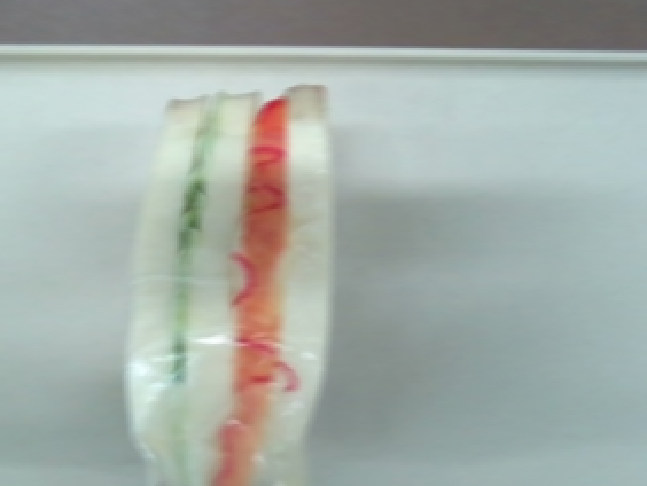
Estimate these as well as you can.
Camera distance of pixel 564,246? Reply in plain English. Roughly 270 millimetres.
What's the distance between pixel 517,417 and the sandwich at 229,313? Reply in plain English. Approximately 195 millimetres.
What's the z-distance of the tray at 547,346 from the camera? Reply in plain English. Close to 280 millimetres.
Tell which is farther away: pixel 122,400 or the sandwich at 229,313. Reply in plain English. Pixel 122,400 is more distant.
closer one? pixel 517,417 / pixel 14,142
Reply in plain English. Pixel 14,142 is closer.
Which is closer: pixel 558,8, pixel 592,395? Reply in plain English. Pixel 558,8 is closer.
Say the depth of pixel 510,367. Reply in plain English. 280 millimetres, roughly.
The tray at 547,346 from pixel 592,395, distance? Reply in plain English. 35 millimetres
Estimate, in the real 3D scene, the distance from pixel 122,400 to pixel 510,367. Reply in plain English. The distance is about 175 millimetres.
